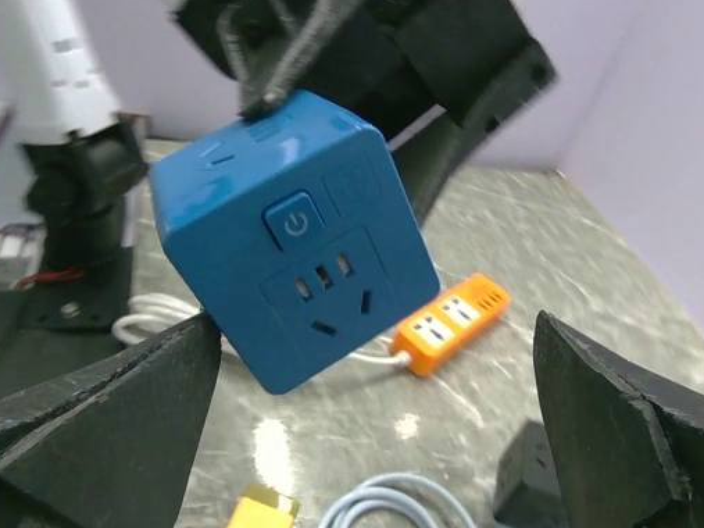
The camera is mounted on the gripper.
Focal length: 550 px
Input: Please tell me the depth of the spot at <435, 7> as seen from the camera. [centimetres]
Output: 22.3 centimetres.
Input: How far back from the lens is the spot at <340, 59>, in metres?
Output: 0.229 metres.
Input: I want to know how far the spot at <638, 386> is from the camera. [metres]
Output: 0.090 metres.
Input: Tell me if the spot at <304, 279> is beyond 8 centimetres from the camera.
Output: Yes.
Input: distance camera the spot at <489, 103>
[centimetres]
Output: 22.3 centimetres.
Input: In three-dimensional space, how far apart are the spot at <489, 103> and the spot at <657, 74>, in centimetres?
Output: 73.5 centimetres.
